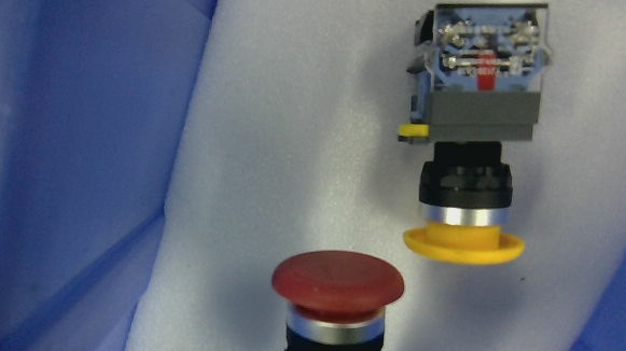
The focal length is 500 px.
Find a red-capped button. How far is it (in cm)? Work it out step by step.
Location: (334, 285)
Edges: (273, 286), (403, 286)
Span in pixels = 403 - 273 = 130 px
Actual span ~ 3.8 cm
Depth = focal length * actual span / span in pixels = 500 * 3.8 / 130 = 14.6 cm
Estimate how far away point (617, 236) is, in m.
0.191
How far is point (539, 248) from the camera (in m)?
0.193
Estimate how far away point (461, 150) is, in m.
0.155
